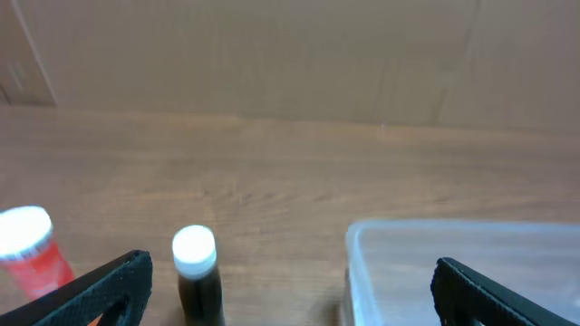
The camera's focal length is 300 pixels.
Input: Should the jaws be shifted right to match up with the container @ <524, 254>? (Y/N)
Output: Y
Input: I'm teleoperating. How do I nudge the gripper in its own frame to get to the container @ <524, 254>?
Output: right by 228 mm, then down by 133 mm, then forward by 147 mm
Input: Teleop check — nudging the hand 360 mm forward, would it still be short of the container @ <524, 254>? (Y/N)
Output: N
